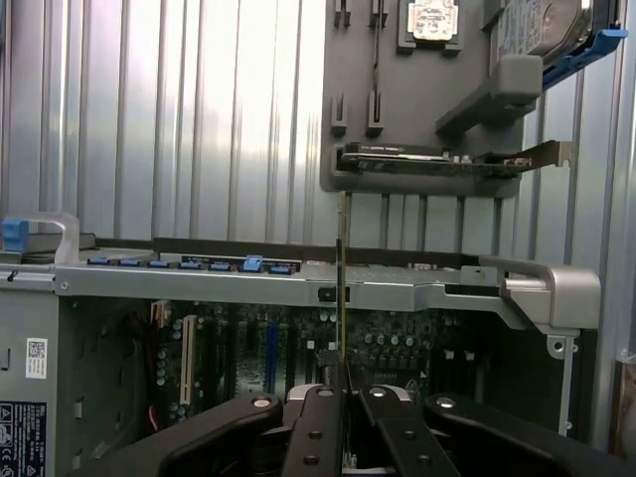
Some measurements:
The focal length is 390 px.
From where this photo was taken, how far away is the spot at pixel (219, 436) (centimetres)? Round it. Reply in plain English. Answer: From the lens, the spot at pixel (219, 436) is about 9 cm away.
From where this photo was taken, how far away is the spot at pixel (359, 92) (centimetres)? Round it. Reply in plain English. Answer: From the lens, the spot at pixel (359, 92) is about 40 cm away.
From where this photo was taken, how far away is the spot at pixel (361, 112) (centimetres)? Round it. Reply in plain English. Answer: From the lens, the spot at pixel (361, 112) is about 40 cm away.
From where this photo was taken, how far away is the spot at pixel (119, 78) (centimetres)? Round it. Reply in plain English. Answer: From the lens, the spot at pixel (119, 78) is about 40 cm away.
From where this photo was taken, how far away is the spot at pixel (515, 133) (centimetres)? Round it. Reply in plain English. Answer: From the lens, the spot at pixel (515, 133) is about 40 cm away.
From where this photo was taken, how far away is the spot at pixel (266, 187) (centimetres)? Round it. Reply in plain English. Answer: From the lens, the spot at pixel (266, 187) is about 41 cm away.
